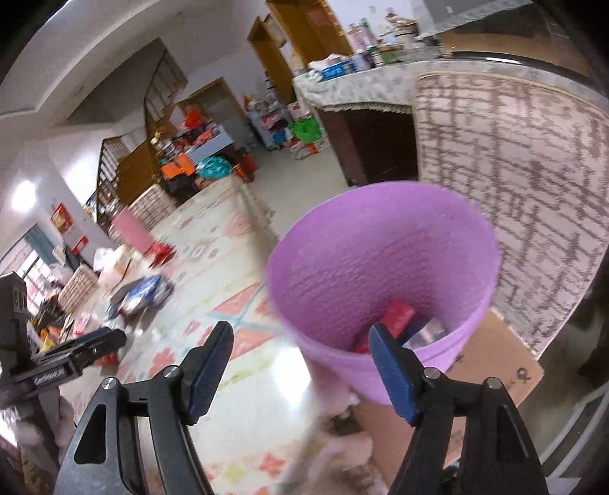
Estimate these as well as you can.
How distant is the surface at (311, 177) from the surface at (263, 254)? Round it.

2.19 meters.

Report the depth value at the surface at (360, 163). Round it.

1.39 meters.

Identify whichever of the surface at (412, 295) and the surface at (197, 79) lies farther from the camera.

The surface at (197, 79).

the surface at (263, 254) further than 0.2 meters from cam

Yep.

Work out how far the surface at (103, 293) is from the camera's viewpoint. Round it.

0.59 meters.

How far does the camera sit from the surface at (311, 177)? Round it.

2.31 meters.

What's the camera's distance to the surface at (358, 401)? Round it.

0.14 meters.

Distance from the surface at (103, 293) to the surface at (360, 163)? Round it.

1.54 meters.

